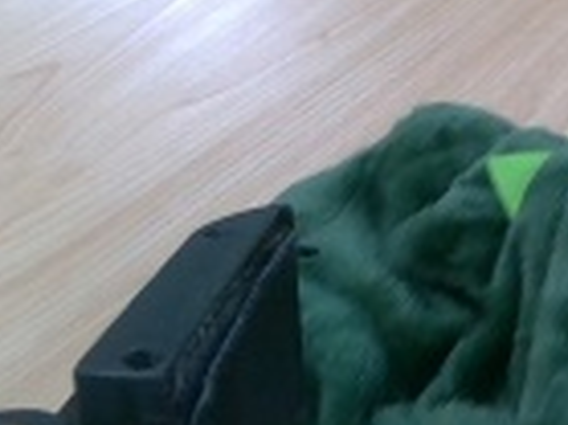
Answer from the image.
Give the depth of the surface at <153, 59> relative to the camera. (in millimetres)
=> 334
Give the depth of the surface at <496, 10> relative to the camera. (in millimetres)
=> 331
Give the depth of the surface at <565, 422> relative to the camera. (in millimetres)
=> 125
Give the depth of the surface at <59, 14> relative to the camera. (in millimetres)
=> 355
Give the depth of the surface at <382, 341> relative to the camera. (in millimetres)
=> 189
